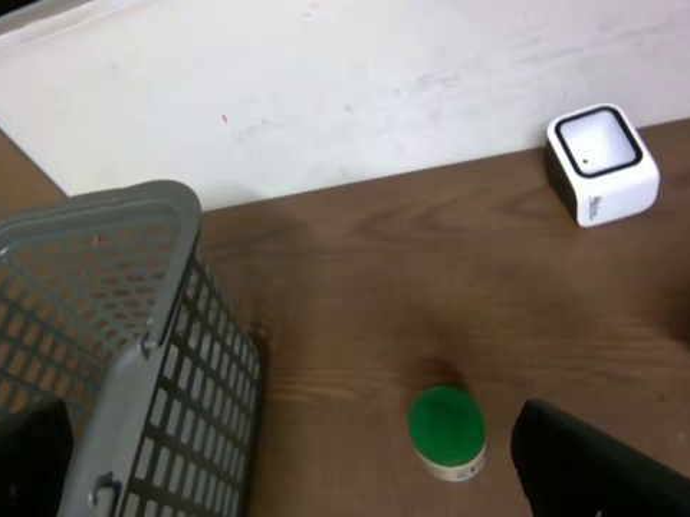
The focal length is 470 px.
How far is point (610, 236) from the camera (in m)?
0.548
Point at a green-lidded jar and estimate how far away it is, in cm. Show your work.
Pixel: (446, 415)
Endpoints: (410, 433), (485, 433)
Size in pixels = 485 - 410 = 75 px
Physical size ≈ 6.3 cm
Depth = focal length · physical size / size in pixels = 470 · 6.3 / 75 = 39.5 cm
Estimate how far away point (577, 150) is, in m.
0.544
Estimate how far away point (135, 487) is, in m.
0.304
